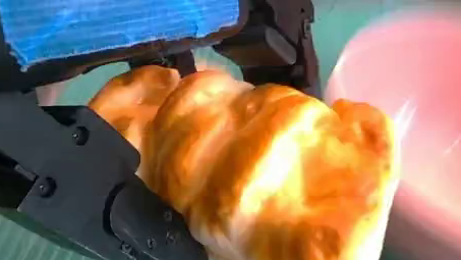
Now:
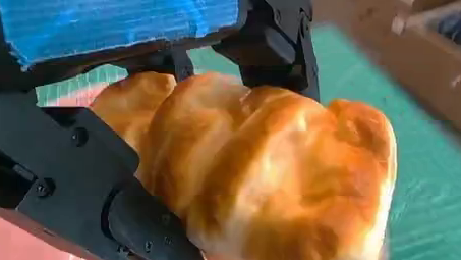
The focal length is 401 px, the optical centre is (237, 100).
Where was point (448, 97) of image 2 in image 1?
out of view
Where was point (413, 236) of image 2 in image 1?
out of view
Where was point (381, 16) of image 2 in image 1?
out of view
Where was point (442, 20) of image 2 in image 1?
out of view
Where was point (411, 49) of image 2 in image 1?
out of view
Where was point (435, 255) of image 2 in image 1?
out of view
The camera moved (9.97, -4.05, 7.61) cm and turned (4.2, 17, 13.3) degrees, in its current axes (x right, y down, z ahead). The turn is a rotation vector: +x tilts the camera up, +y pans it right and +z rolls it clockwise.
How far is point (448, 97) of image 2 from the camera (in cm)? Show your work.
In image 1: out of view, so can't triangulate
Depth by eye ≈ 144.6 cm
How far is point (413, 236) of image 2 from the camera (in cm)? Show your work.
In image 1: out of view, so can't triangulate
Depth by eye ≈ 29.2 cm
